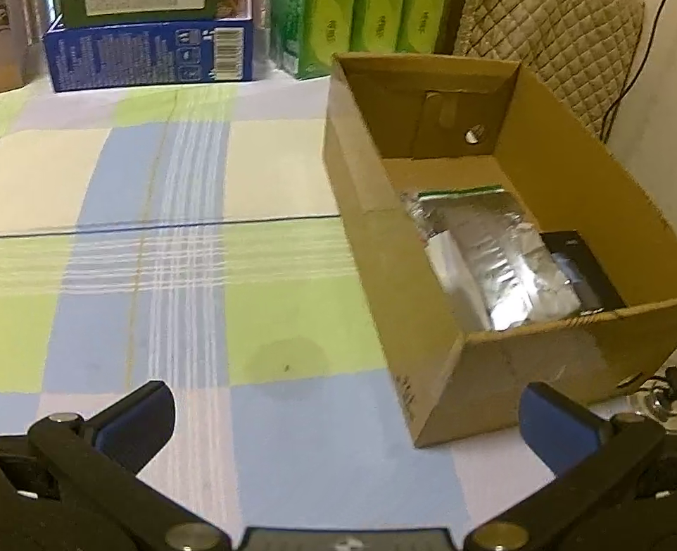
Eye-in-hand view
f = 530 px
For the point at (295, 22) versus the point at (482, 511), the deeper object is the point at (295, 22).
The 3D distance between the point at (367, 327) and the point at (100, 110) comes to 438mm.
Ranking the point at (100, 110) and the point at (367, 327) by depth, the farther comes out as the point at (100, 110).
The camera sees the point at (403, 2) at a depth of 671mm.
